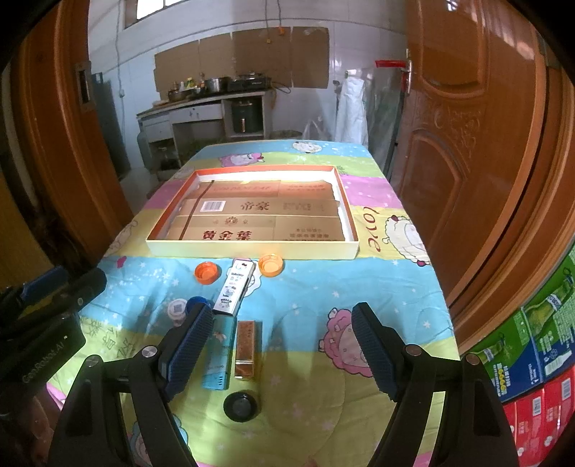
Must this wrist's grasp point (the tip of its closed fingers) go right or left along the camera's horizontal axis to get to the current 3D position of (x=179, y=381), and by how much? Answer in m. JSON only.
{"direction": "left", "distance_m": 0.041}

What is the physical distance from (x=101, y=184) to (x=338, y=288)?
422 millimetres

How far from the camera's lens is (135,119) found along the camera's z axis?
1899 millimetres

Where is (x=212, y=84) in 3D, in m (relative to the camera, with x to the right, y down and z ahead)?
(-0.573, -1.307, 1.385)

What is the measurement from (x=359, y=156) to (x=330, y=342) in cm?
52.7

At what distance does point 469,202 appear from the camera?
434 millimetres

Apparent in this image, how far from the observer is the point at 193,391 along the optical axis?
0.553 ft

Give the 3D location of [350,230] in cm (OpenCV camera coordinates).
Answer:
(9.5, -2.2, 30.4)

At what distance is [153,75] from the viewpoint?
5.088 ft

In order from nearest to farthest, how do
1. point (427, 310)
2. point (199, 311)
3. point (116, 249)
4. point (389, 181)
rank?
point (199, 311), point (427, 310), point (116, 249), point (389, 181)

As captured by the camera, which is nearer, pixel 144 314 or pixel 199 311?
pixel 199 311

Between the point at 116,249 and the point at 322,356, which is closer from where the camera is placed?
the point at 322,356

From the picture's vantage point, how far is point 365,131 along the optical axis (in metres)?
1.285

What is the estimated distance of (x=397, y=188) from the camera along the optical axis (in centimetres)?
104.5

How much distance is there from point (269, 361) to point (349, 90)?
1492 millimetres

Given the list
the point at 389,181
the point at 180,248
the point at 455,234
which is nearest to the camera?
the point at 180,248

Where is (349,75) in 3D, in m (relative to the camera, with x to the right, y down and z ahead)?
(0.613, -1.578, 1.545)

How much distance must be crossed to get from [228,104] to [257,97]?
0.763ft

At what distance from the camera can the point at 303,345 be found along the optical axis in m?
0.207

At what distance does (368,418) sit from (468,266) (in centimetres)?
51.5

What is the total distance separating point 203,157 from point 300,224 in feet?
1.428

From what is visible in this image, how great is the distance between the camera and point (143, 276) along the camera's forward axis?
0.274 metres

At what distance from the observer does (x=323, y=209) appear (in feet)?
1.186

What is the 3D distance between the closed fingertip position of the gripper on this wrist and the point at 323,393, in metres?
0.113

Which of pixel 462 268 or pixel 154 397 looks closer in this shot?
pixel 154 397

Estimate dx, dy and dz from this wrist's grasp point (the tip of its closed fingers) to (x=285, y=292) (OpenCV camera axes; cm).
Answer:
(0.2, 1.7, 12.5)

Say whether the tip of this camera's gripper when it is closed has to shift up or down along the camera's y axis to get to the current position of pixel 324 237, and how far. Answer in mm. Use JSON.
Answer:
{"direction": "up", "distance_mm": 49}
